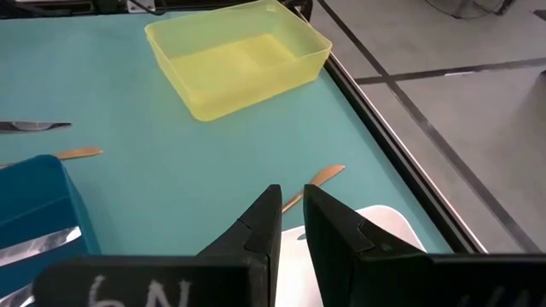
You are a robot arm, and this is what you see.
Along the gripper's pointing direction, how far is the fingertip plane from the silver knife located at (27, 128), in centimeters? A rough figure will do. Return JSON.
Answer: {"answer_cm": 26}
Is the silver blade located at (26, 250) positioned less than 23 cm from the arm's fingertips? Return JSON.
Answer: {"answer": false}
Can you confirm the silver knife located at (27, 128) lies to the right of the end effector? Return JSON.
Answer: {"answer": false}
